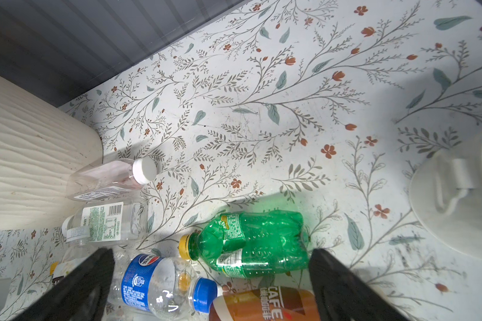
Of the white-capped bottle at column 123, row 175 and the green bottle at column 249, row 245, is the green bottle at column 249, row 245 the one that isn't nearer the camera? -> no
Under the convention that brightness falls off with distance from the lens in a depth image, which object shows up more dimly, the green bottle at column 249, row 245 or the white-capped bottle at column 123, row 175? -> the white-capped bottle
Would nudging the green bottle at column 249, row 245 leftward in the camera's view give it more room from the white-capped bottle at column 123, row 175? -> no
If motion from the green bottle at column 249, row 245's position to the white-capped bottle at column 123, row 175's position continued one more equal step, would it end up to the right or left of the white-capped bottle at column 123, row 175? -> left
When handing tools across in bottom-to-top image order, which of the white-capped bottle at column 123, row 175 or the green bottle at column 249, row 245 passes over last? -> the white-capped bottle
